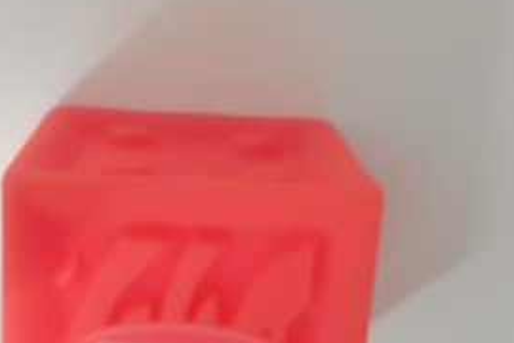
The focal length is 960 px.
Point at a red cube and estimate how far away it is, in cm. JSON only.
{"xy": [193, 254], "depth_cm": 13.8}
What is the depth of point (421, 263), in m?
0.19
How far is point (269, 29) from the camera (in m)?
0.17
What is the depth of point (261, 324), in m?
0.14
